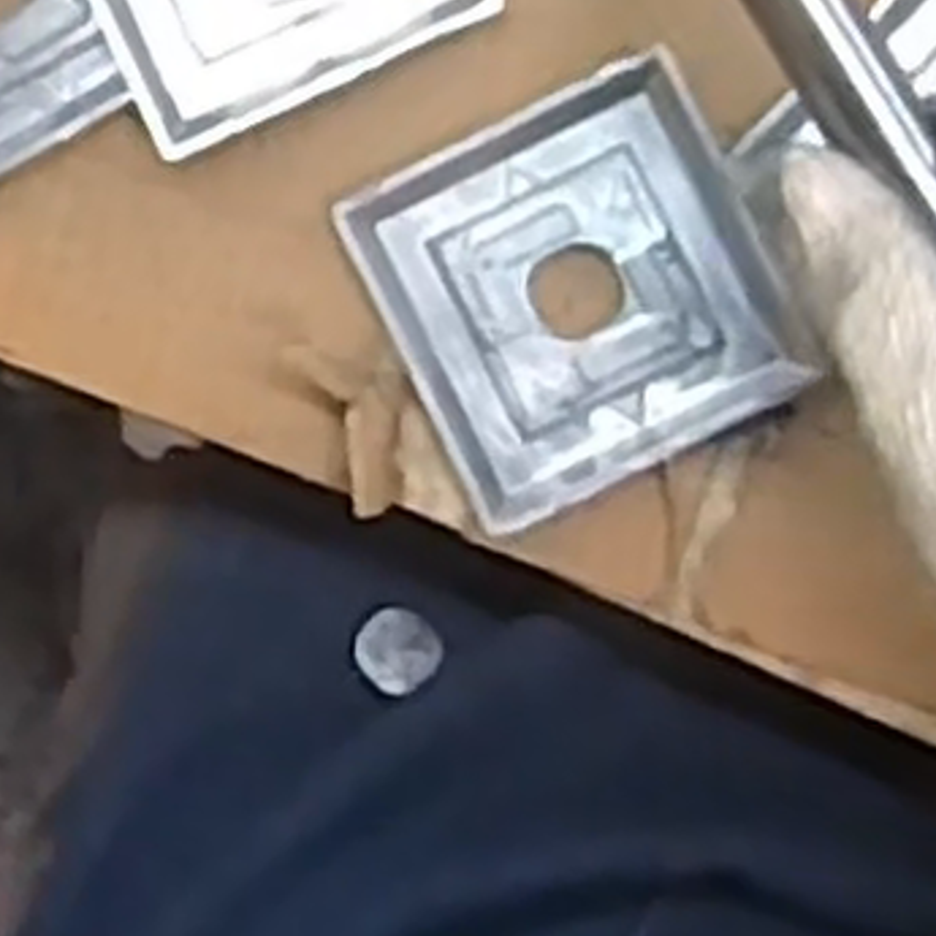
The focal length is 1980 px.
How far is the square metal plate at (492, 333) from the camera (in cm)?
47.9
